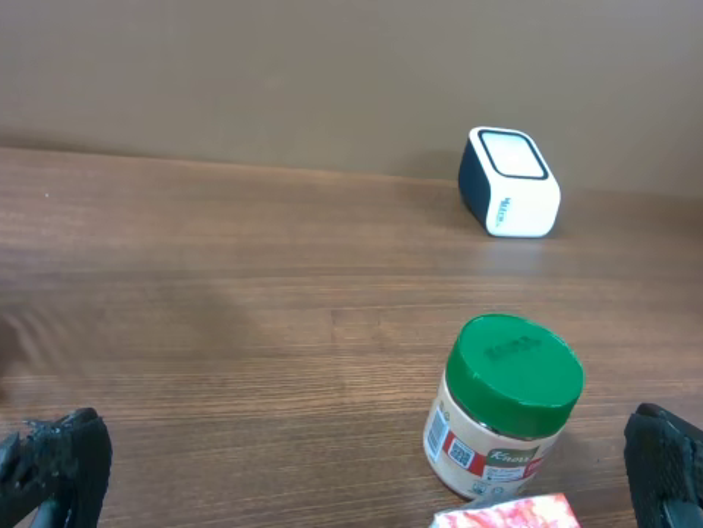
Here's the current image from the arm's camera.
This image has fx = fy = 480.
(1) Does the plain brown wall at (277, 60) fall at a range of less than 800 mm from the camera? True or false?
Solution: true
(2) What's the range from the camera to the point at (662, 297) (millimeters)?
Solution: around 470 mm
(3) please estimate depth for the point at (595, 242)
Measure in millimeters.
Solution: around 551 mm
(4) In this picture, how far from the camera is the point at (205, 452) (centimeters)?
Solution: around 26.5 cm
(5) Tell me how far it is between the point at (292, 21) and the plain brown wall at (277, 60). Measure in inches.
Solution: around 1.8 in
